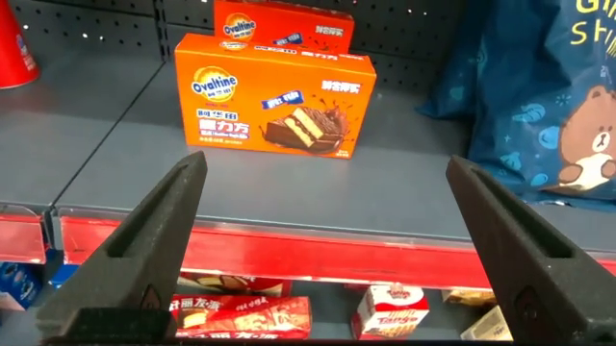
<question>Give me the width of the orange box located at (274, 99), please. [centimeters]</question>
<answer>approx. 10.3 centimeters</answer>
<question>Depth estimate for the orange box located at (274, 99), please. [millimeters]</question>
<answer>approx. 292 millimeters</answer>
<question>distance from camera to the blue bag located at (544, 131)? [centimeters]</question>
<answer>approx. 28.9 centimeters</answer>
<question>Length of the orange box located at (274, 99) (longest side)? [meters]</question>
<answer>approx. 0.174 meters</answer>
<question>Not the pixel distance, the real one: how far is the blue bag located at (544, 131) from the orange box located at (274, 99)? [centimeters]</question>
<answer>approx. 25.0 centimeters</answer>
